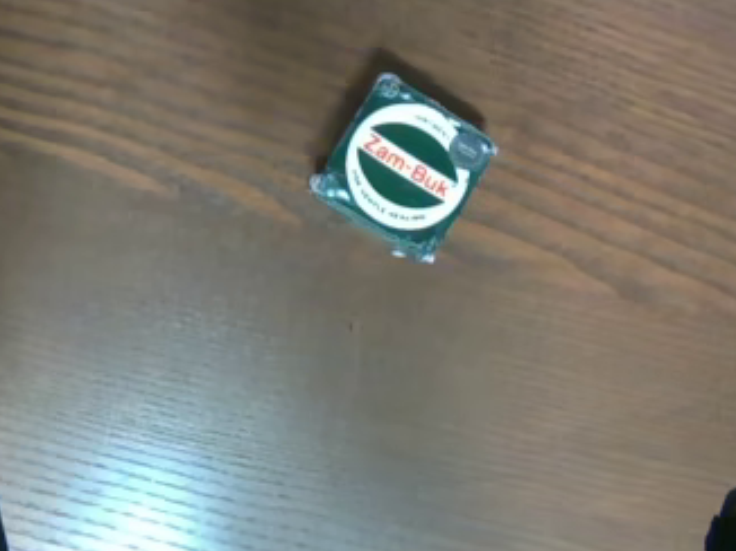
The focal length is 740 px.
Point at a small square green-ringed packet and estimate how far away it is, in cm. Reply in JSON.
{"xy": [398, 179], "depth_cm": 32.4}
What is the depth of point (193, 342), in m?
0.339
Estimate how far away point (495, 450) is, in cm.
35.9
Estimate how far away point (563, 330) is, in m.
0.363
